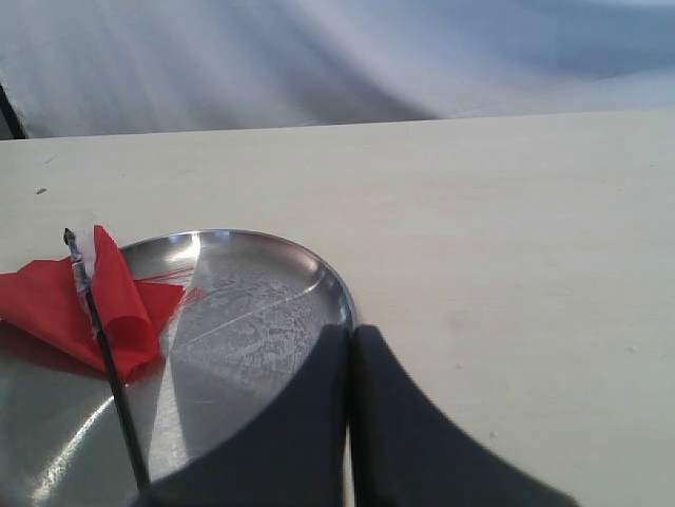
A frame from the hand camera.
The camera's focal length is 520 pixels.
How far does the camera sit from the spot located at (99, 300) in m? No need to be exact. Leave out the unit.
0.38
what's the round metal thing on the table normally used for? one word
Serving
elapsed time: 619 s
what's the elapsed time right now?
619 s elapsed
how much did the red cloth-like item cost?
I can't tell its price from the photo.
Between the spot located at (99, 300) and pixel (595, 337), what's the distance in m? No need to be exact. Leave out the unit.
0.35
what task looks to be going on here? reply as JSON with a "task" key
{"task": "manipulating the red cloth-like item with a black stick on the metal tray"}
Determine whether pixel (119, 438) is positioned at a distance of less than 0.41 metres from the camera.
yes
